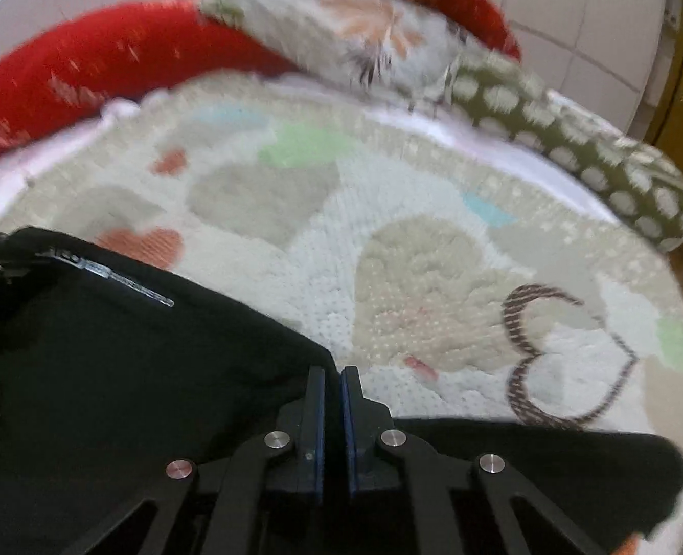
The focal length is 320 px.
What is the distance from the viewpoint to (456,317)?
7.04 inches

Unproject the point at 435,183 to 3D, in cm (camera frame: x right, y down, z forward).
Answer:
(8.2, -8.2, 25.9)

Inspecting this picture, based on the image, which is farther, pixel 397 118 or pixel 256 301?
pixel 397 118

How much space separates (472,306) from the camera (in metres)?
0.184

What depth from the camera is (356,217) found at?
0.225m

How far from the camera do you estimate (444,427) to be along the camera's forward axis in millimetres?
130

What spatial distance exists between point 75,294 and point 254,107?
30.6 cm

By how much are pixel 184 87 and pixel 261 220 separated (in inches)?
14.16

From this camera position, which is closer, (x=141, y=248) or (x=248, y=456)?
(x=248, y=456)

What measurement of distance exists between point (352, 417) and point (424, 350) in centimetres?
8.8

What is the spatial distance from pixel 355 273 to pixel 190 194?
0.159 metres

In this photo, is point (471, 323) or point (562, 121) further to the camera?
point (562, 121)

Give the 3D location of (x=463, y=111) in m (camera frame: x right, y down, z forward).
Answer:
(0.164, -0.222, 0.356)

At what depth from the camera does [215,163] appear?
264 mm

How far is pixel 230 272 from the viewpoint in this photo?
0.630 ft

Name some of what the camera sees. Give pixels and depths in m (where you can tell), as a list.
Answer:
- pants [119, 369]: 0.138 m
- spotted olive pillow [579, 149]

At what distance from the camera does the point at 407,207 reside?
0.767 ft

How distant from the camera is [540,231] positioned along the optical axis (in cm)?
23.5
